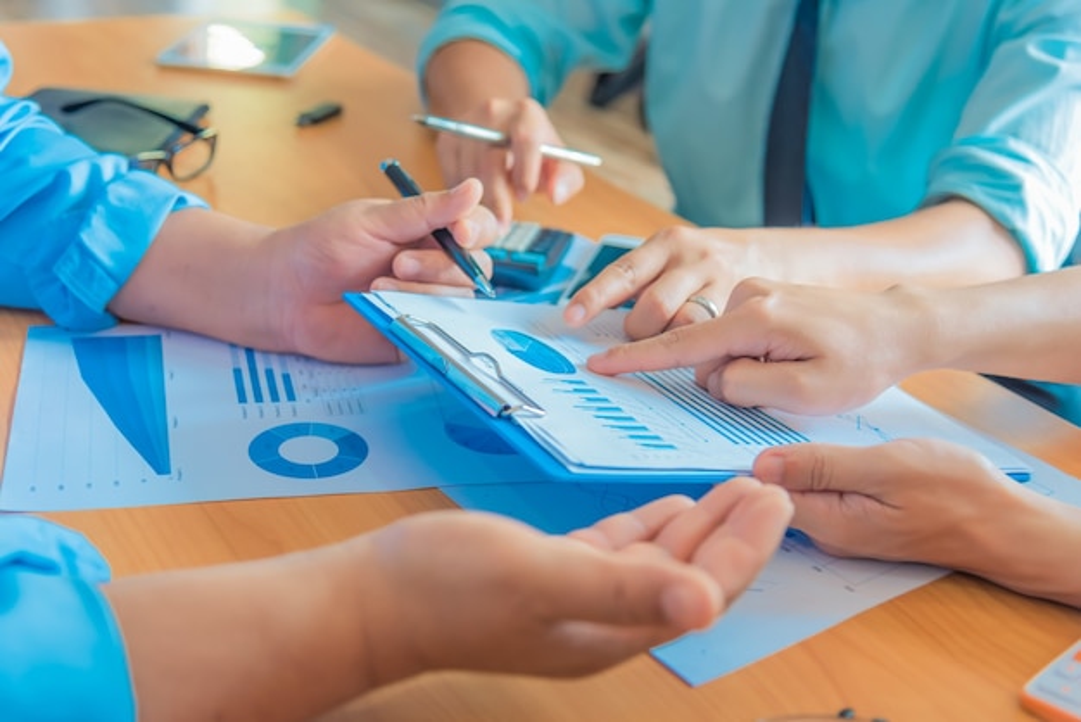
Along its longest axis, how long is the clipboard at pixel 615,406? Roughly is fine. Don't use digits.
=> one foot
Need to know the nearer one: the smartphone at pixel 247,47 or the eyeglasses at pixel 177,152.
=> the eyeglasses
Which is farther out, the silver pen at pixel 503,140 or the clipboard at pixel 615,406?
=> the silver pen
